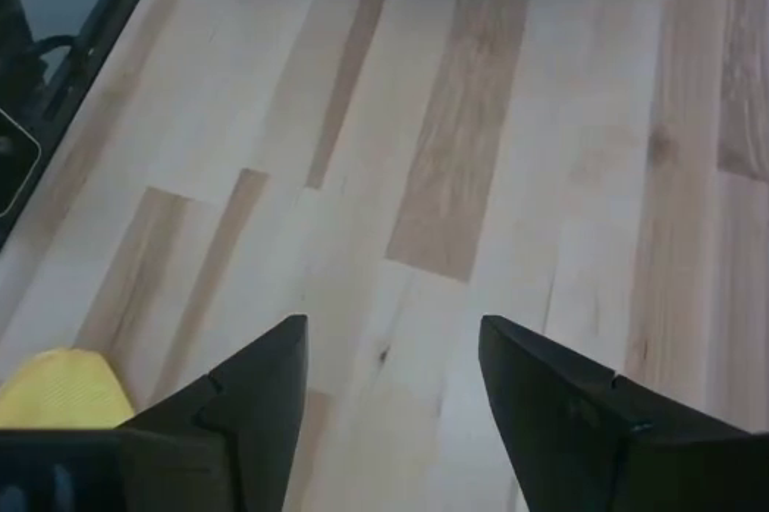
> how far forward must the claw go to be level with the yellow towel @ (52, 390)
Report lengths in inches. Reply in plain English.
The gripper's remaining advance to be level with the yellow towel @ (52, 390) is 3.1 inches.
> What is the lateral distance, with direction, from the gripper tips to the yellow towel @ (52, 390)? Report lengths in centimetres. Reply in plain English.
The left/right gap between the gripper fingers and the yellow towel @ (52, 390) measures 14.4 centimetres to the left.
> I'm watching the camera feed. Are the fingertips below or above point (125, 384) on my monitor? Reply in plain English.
The fingertips appear above point (125, 384) in the photo.
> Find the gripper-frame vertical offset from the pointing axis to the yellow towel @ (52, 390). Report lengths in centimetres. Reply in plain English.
The up/down offset of the yellow towel @ (52, 390) from the tool axis, in the end effector's frame, is 7.7 centimetres down.
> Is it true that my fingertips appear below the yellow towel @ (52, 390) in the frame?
No.
